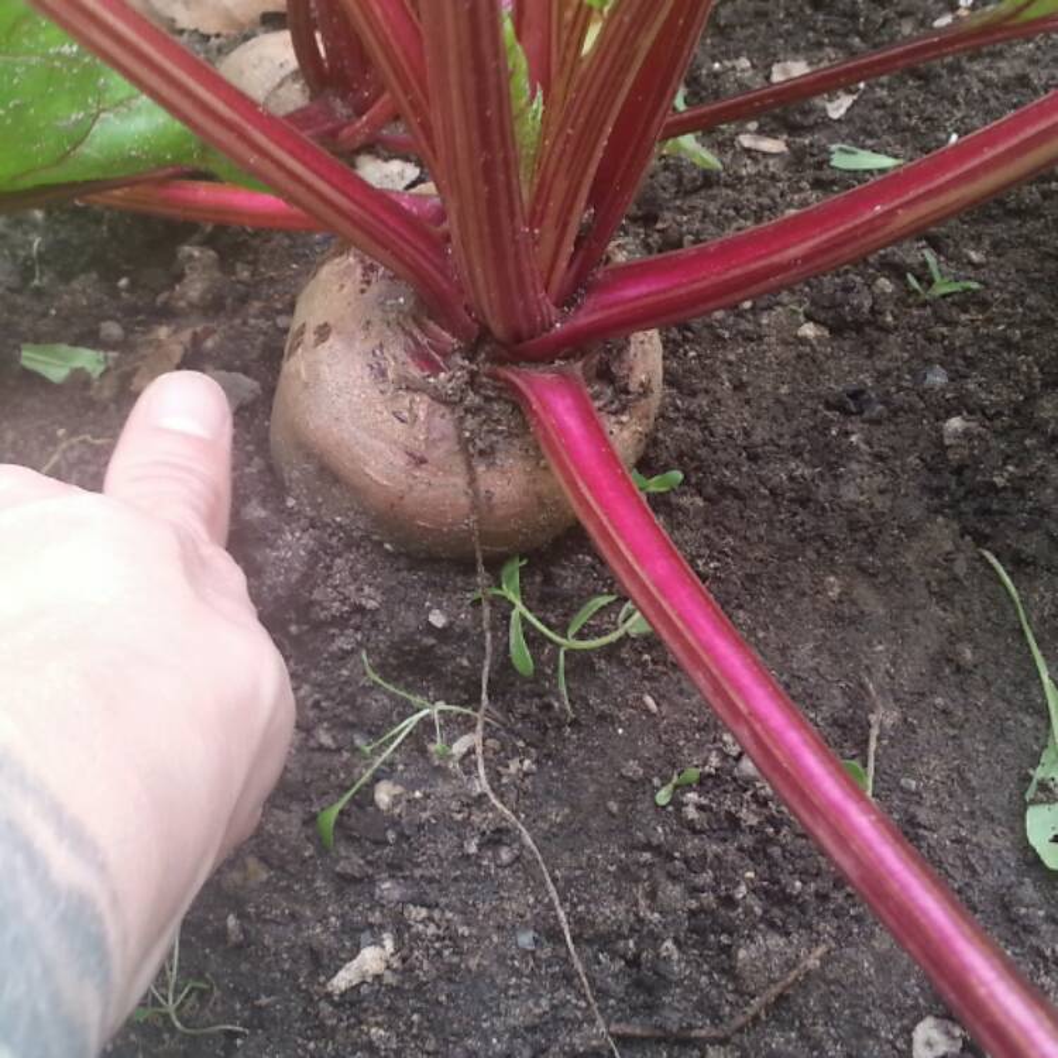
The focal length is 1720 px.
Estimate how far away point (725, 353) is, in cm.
46.2
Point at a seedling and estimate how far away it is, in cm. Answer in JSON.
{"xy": [391, 745], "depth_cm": 40.4}
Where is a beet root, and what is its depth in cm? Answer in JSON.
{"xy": [418, 421], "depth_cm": 40.0}
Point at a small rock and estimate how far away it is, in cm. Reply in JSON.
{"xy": [363, 967], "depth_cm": 38.0}
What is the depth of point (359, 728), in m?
0.408
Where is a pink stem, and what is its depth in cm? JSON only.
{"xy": [234, 203], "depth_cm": 42.2}
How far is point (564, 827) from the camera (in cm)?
39.6
